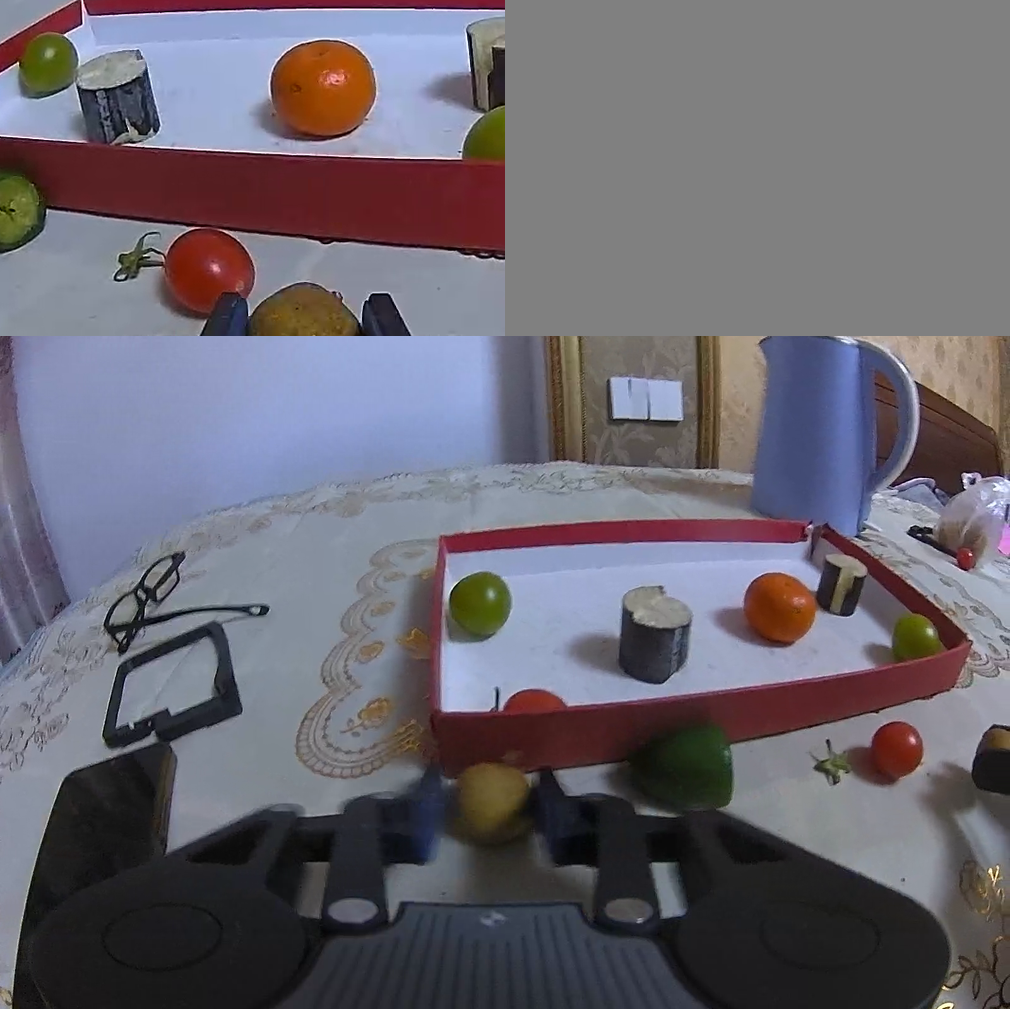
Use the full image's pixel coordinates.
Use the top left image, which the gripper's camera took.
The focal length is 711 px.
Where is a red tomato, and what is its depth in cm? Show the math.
Pixel: (209, 271)
Opposite edges: (165, 291), (245, 249)
Apparent size = sqrt((245 - 165)**2 + (291 - 249)**2) = 90 px
Real size ~ 2.8 cm
Depth = focal length * real size / apparent size = 711 * 2.8 / 90 = 22.1 cm
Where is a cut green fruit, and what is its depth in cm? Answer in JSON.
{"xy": [4, 209], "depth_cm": 25.1}
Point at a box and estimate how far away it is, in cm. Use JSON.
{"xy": [312, 189], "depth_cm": 22.0}
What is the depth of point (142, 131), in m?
0.313
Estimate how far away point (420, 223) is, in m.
0.215
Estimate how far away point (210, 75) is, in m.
0.373
